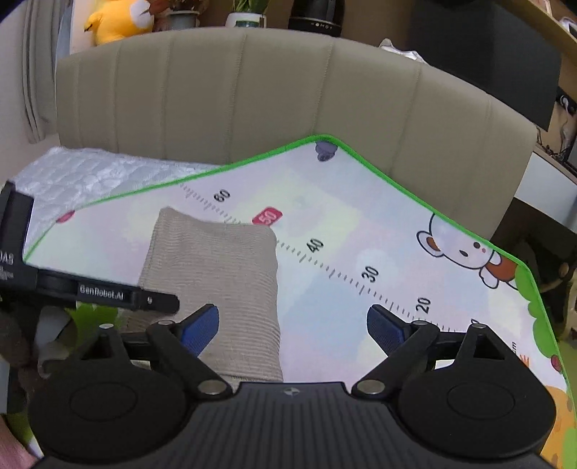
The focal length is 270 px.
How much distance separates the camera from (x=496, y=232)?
1.817 ft

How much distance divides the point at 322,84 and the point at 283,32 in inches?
5.94

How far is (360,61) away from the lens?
42.9 cm

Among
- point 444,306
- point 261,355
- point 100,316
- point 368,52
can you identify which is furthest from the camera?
point 368,52

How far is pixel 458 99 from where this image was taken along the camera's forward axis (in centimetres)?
41.7

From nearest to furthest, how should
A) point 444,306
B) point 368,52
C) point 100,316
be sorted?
1. point 100,316
2. point 444,306
3. point 368,52

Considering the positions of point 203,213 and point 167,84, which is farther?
point 167,84

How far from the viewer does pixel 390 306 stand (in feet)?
1.173

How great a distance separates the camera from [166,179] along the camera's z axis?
0.529 meters

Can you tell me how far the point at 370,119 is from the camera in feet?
1.606

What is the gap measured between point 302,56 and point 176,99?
1.011 ft

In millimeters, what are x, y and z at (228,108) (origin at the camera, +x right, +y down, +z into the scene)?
(-136, -305, 528)

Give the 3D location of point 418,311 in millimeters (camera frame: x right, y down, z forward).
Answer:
(189, 96, 359)

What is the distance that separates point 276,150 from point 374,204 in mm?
229

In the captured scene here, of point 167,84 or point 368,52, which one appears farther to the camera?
point 167,84

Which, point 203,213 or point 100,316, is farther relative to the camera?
point 203,213

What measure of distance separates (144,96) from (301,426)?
0.741 metres

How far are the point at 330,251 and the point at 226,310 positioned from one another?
0.221 metres

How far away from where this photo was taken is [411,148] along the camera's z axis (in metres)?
0.504

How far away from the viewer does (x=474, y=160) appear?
1.570ft

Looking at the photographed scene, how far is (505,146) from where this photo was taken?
43.8 centimetres

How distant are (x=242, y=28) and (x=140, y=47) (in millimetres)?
276

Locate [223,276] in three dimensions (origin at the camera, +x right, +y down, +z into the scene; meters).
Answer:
(-0.067, 0.030, 0.263)
